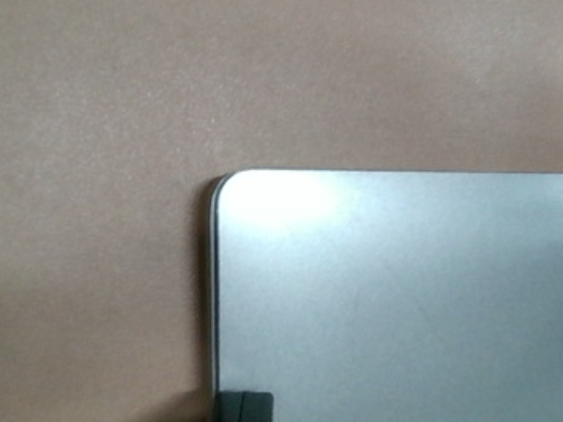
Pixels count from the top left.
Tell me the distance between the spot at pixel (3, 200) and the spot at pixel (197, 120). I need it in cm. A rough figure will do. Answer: 5
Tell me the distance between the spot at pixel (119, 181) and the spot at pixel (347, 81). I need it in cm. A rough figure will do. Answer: 7
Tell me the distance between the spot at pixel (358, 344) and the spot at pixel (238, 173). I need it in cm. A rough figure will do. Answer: 6
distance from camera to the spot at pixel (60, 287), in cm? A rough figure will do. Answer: 14
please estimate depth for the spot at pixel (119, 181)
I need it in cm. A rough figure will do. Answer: 15
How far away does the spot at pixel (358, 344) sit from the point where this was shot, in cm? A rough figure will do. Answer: 17
